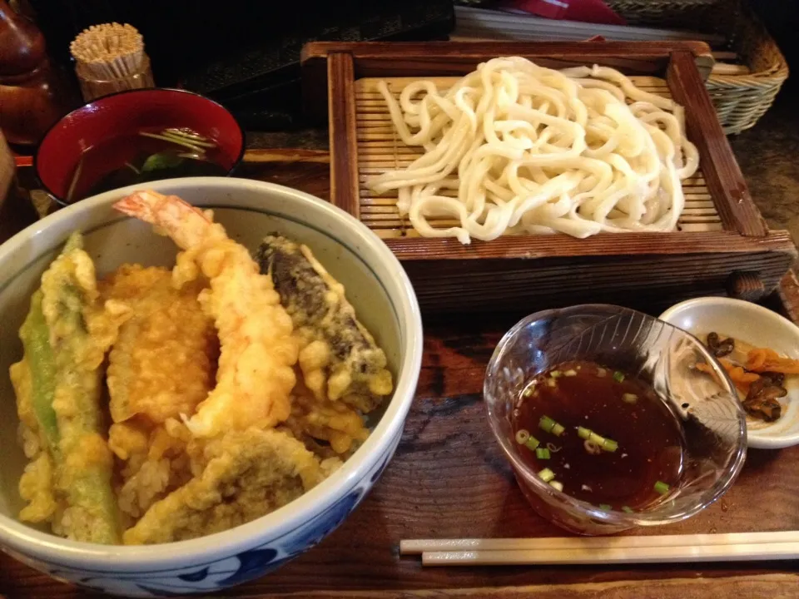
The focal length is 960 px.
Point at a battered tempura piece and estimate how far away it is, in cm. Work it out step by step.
Position in the image: (68, 401)
Edge pixels: (71, 236), (73, 538)
Size in the image = √((73 - 71)² + (538 - 236)²) = 302 px
Real size ≈ 11.3 cm
Depth = focal length · real size / size in the image = 960 · 11.3 / 302 = 35.9 cm
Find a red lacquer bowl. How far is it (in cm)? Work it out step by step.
Position in the image: (130, 123)
Edge pixels: (37, 150), (230, 113)
Size in the image = √((230 - 37)² + (150 - 113)²) = 197 px
Real size ≈ 10.1 cm
Depth = focal length · real size / size in the image = 960 · 10.1 / 197 = 49.2 cm
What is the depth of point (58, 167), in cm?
47.0
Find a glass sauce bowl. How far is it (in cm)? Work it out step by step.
Position in the image: (643, 362)
Edge pixels: (498, 344), (741, 467)
Size in the image = √((741 - 498)² + (467 - 344)²) = 272 px
Real size ≈ 12.5 cm
Depth = focal length · real size / size in the image = 960 · 12.5 / 272 = 44.1 cm
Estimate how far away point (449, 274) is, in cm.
46.1
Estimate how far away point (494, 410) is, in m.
0.426
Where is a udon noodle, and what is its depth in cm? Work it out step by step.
Position in the image: (538, 152)
Edge pixels: (374, 177), (698, 160)
Size in the image = √((698 - 374)² + (177 - 160)²) = 324 px
Real size ≈ 18.0 cm
Depth = focal length · real size / size in the image = 960 · 18.0 / 324 = 53.3 cm
